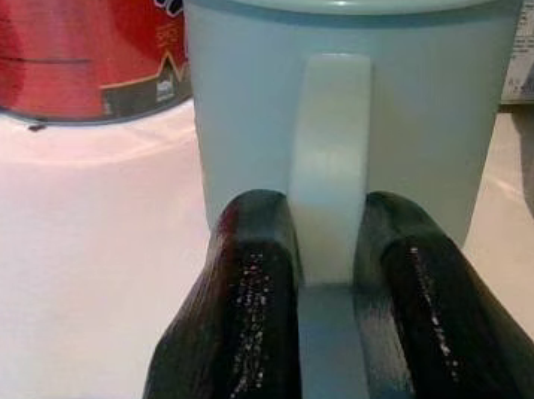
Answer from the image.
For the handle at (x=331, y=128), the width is 0.5 inches.
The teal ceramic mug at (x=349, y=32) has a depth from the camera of 4.2 inches.
